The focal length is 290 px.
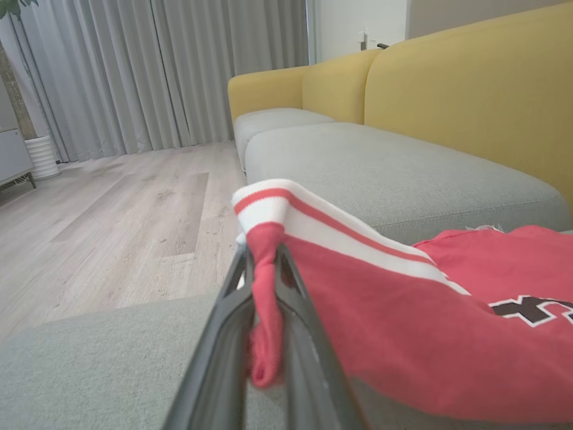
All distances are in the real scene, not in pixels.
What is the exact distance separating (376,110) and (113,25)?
287.2 cm

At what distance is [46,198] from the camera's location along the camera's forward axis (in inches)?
73.82

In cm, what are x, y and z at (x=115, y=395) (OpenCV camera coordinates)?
(-12.2, 13.0, 19.1)

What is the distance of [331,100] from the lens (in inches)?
71.98

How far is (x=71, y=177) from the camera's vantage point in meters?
2.369

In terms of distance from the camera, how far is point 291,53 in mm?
3192

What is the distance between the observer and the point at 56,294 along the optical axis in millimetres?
893

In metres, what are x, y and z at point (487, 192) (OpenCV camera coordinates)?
(0.357, -0.041, 0.544)

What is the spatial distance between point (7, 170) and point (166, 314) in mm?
2485

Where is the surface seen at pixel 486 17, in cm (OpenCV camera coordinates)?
(72.7, -72.0, 111.3)

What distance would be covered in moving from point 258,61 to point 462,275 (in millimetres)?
3357

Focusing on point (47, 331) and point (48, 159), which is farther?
point (48, 159)

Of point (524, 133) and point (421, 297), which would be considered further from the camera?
point (524, 133)

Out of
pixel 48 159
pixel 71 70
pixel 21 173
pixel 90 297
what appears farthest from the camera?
pixel 71 70

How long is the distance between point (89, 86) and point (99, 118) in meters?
0.317

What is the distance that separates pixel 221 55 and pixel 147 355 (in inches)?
133.13

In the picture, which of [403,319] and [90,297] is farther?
[90,297]

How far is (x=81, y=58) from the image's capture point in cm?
276.2

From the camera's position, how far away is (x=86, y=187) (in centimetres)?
208.0

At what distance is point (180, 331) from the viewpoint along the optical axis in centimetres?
25.2

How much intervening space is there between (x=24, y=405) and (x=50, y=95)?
371.0 cm

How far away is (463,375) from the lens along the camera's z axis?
12.6cm

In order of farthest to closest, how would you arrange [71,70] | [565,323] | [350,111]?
[71,70] → [350,111] → [565,323]
